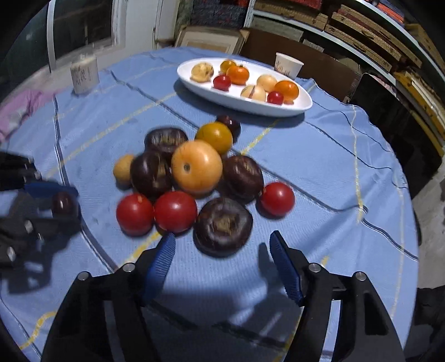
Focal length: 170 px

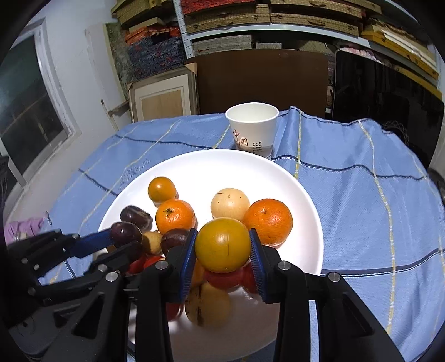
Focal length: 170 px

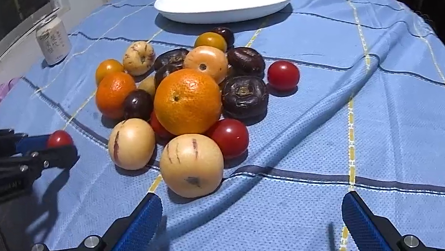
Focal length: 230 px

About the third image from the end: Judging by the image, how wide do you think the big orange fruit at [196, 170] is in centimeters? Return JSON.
{"estimate_cm": 4.5}
